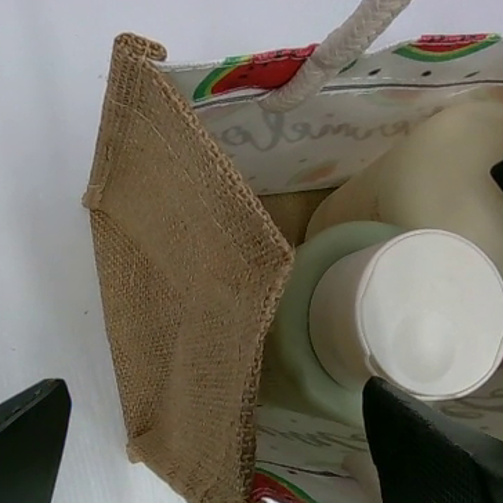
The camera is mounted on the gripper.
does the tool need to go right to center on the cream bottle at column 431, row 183 yes
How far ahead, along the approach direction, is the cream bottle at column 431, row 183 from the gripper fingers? 8.1 centimetres more.
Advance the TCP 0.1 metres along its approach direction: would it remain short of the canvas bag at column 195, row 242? no
